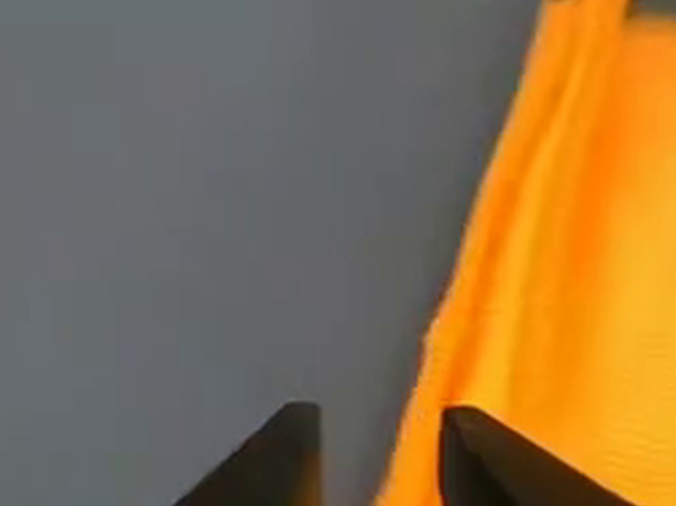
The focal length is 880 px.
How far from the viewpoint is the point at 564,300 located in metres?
0.184

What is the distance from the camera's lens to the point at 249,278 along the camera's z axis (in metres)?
0.197

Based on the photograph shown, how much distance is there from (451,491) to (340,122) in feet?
0.462

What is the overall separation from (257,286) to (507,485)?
121 millimetres

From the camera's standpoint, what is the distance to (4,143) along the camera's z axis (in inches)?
8.65

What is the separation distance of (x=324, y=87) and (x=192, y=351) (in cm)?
8.6

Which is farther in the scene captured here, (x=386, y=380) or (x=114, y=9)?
(x=114, y=9)

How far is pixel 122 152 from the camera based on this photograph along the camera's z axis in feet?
0.717

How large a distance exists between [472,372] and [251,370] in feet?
0.151

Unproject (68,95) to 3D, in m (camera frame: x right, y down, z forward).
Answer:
(-0.072, -0.042, 0.230)

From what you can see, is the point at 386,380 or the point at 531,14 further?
the point at 531,14

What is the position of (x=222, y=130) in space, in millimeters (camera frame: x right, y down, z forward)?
(-30, -31, 224)

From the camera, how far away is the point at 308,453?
0.088m

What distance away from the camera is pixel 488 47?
0.243 m

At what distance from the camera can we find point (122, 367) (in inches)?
7.17

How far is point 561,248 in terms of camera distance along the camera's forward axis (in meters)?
0.189

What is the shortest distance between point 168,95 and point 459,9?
0.284ft

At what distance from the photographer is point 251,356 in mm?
185

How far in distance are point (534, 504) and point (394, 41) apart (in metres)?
0.186

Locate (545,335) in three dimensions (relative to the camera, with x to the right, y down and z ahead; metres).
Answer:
(0.042, 0.017, 0.179)
